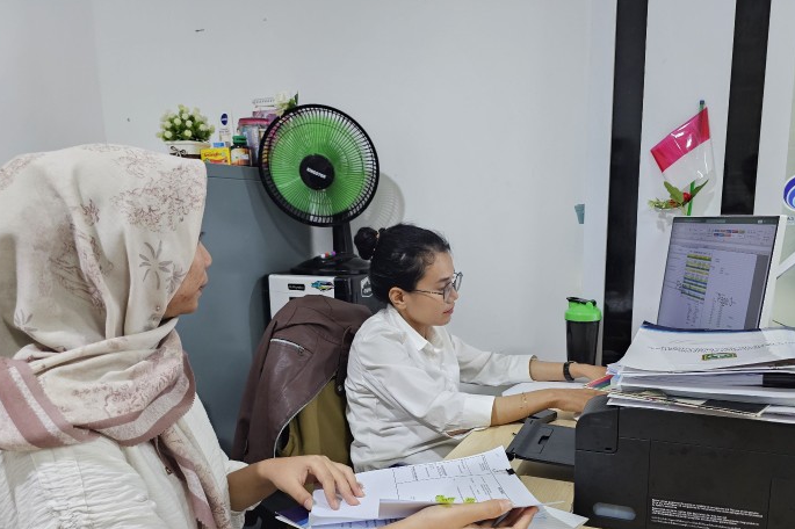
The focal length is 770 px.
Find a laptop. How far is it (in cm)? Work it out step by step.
Pixel: (721, 273)
Edges: (662, 325), (779, 216)
Apparent size = √((779 − 662)² + (325 − 216)²) = 160 px
True size ≈ 24.7 cm
Distance from the camera = focal length × true size ÷ apparent size = 770 × 24.7 ÷ 160 = 118.9 cm
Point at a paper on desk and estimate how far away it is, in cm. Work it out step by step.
Pixel: (428, 488)
Edges: (310, 512), (514, 475)
Apparent size = √((514 − 310)² + (512 − 475)²) = 207 px
True size ≈ 28.3 cm
Distance from the camera = focal length × true size ÷ apparent size = 770 × 28.3 ÷ 207 = 105.3 cm
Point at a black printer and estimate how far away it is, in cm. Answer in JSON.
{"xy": [717, 476], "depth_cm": 99.4}
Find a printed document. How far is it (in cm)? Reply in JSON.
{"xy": [718, 349], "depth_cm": 105.8}
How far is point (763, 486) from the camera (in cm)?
97.7
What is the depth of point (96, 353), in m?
0.926
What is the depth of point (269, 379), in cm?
168.0
